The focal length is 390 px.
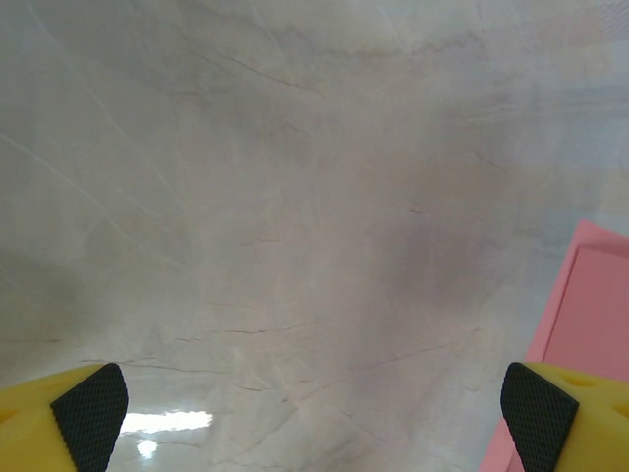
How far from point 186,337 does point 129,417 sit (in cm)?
2.8

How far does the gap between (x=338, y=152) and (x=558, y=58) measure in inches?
9.56

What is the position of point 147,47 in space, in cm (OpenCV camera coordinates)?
(-4.4, -5.1, 10.3)

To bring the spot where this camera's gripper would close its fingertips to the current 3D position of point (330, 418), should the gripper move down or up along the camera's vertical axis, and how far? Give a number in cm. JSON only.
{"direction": "down", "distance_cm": 5.0}

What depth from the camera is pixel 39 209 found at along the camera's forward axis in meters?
0.094

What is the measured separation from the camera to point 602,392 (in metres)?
0.072

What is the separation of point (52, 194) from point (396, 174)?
0.138 metres

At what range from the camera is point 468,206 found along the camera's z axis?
0.233 m

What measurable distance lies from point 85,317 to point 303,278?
0.078m

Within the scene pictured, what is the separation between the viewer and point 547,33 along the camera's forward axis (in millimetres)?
268

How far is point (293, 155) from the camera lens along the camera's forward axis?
0.141m

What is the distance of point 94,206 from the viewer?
3.99 inches

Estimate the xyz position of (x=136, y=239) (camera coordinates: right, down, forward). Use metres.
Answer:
(-0.049, 0.001, 0.110)

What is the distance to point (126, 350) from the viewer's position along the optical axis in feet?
0.370

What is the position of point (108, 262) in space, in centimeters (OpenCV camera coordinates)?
(-5.5, 0.7, 10.6)

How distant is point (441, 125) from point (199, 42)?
13.5 cm

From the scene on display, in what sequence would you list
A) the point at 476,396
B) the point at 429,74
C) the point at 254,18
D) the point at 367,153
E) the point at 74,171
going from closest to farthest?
the point at 74,171 → the point at 254,18 → the point at 367,153 → the point at 429,74 → the point at 476,396

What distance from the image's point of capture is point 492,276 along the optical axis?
0.902 ft

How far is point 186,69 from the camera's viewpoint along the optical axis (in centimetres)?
11.1

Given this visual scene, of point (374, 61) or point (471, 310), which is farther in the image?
point (471, 310)

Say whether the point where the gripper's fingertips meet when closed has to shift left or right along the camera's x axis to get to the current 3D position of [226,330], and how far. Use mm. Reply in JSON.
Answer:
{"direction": "left", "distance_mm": 30}

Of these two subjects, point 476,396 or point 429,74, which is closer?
point 429,74

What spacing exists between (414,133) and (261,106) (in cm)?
8.8

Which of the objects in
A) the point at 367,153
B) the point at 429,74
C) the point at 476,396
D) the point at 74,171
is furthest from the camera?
the point at 476,396

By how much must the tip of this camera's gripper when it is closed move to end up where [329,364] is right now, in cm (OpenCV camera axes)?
(0.9, 2.2, 8.1)

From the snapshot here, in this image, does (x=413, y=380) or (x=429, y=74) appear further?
(x=413, y=380)

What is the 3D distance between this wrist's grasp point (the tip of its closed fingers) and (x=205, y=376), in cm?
5.5
